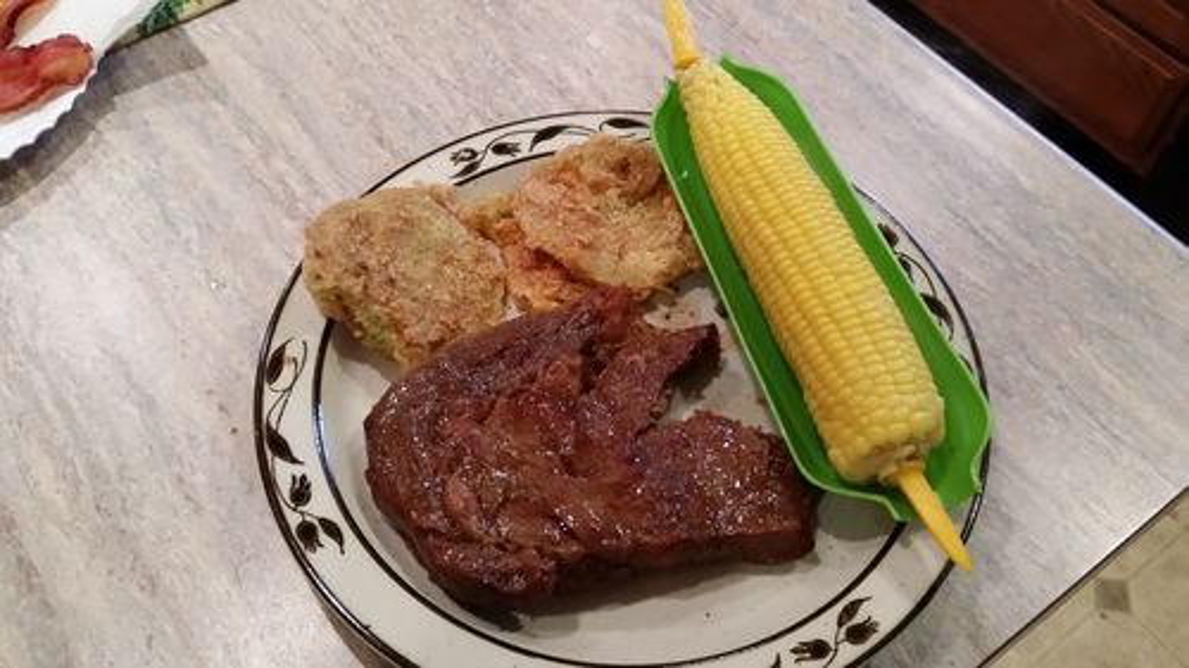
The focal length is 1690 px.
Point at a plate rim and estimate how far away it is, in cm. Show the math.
Pixel: (395, 652)
Endpoints: (253, 410), (988, 452)
Size in pixels = √((988 − 253)² + (452 − 410)²) = 736 px
Physical size ≈ 25.3 cm
Distance = focal length × physical size / size in pixels = 1690 × 25.3 / 736 = 58.1 cm
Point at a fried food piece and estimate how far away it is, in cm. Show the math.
Pixel: (403, 272)
Endpoints: (305, 236), (502, 305)
Size in pixels = √((502 − 305)² + (305 − 236)²) = 209 px
Physical size ≈ 8.2 cm
Distance = focal length × physical size / size in pixels = 1690 × 8.2 / 209 = 66.3 cm
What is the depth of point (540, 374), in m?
0.62
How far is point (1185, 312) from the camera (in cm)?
69.1
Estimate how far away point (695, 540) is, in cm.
58.4
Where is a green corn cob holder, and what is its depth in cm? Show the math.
Pixel: (762, 345)
Endpoints: (671, 84), (952, 502)
Size in pixels = √((952 − 671)² + (502 − 84)²) = 504 px
Physical size ≈ 18.9 cm
Distance = focal length × physical size / size in pixels = 1690 × 18.9 / 504 = 63.4 cm
